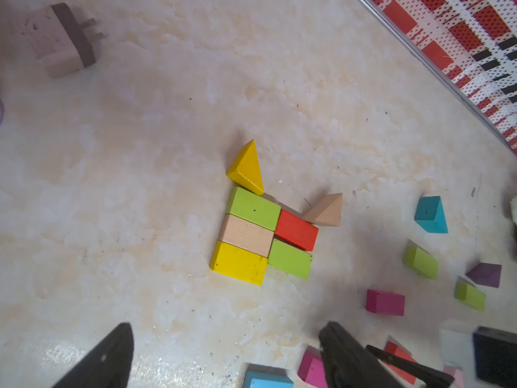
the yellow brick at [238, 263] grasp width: 3 cm
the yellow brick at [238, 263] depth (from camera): 25 cm
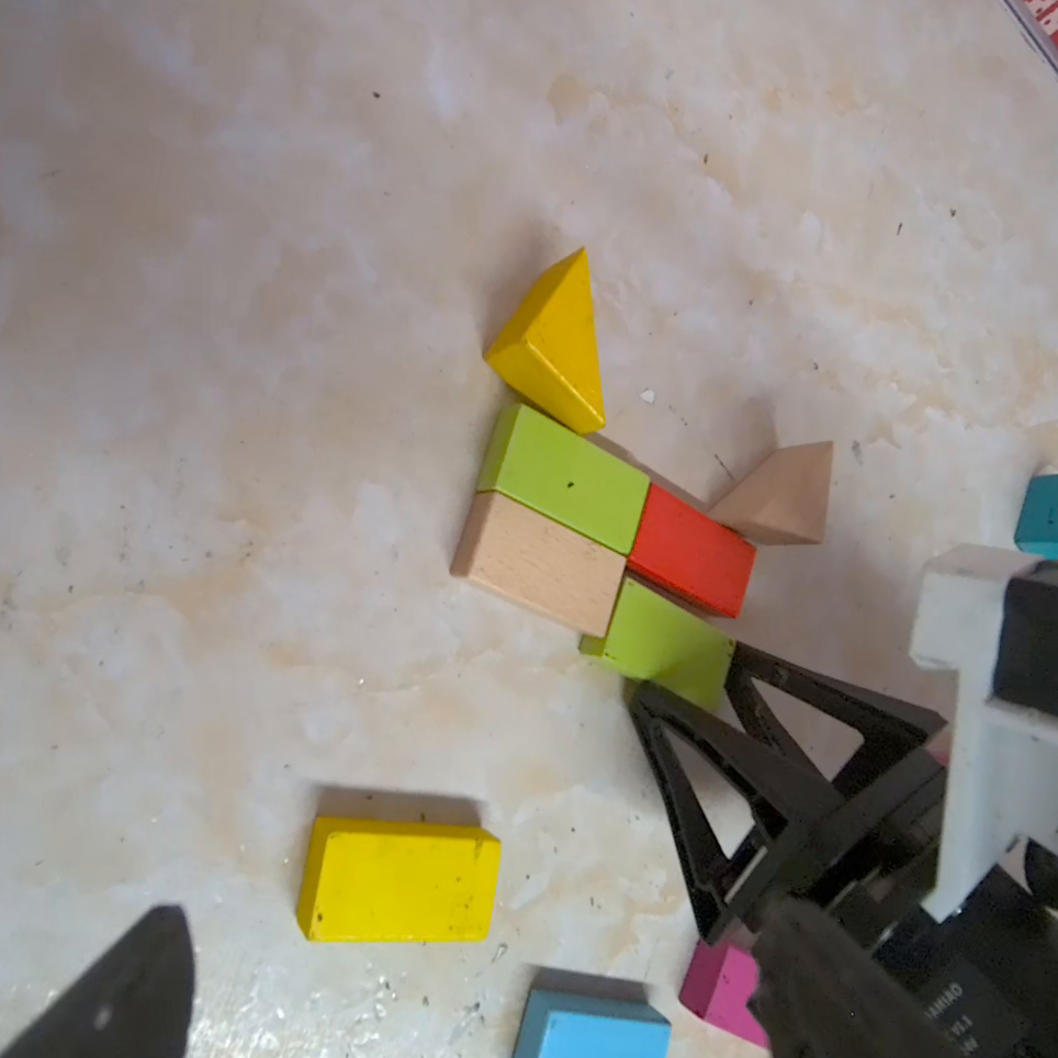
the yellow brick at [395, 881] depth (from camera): 23 cm
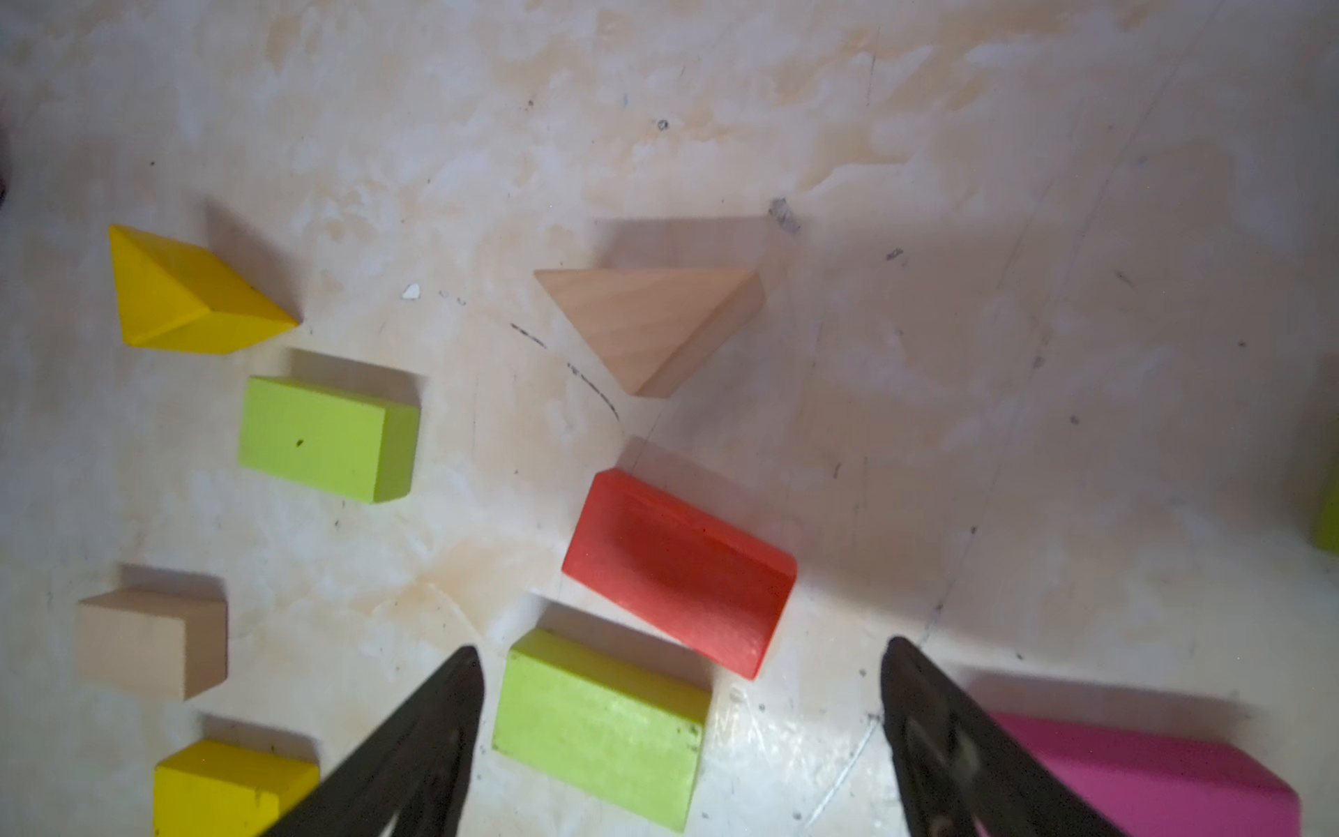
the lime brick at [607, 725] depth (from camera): 13 cm
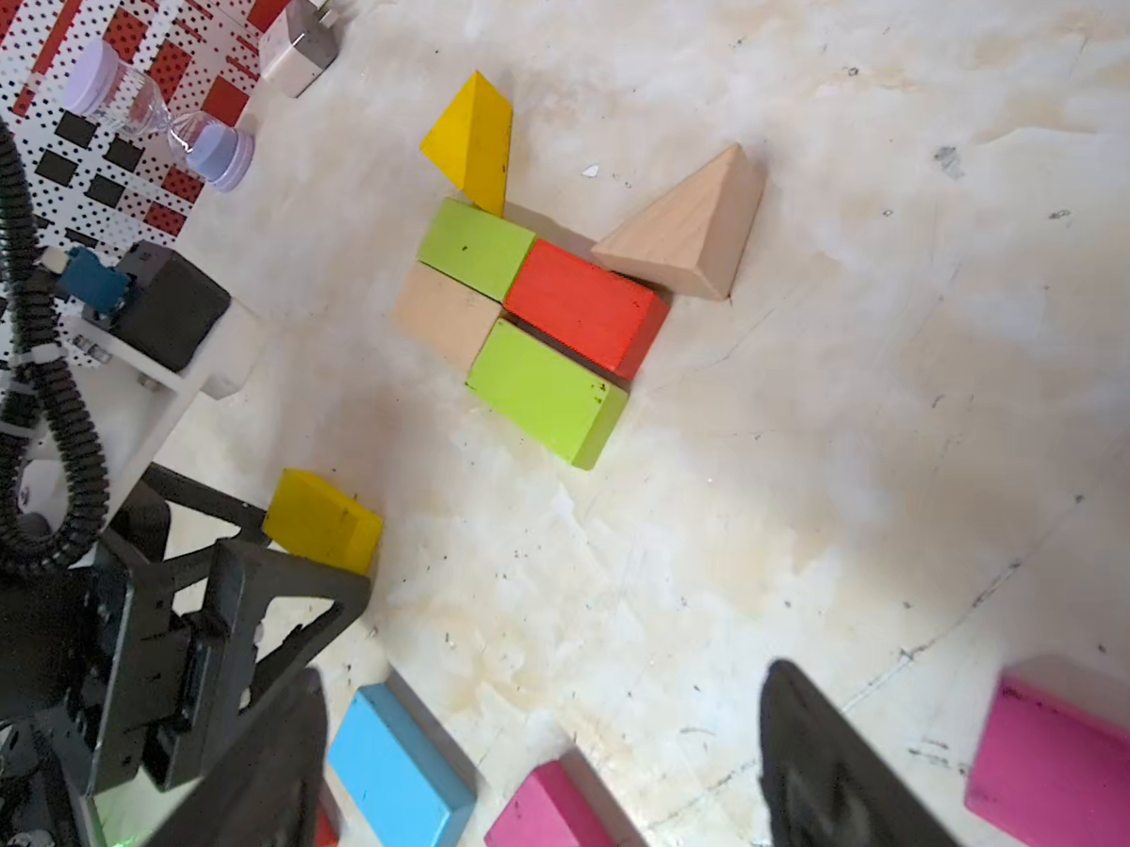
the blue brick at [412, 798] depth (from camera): 22 cm
